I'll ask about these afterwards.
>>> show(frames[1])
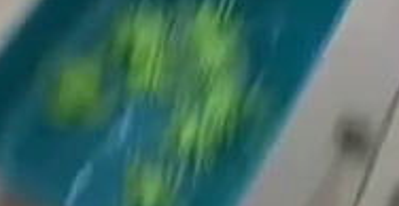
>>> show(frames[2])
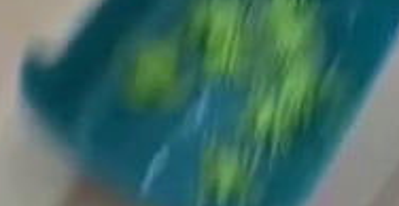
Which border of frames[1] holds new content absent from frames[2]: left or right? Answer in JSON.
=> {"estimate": "right"}
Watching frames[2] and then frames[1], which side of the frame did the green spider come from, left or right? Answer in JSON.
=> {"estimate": "right"}
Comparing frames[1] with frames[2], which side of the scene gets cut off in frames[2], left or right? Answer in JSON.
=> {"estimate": "right"}
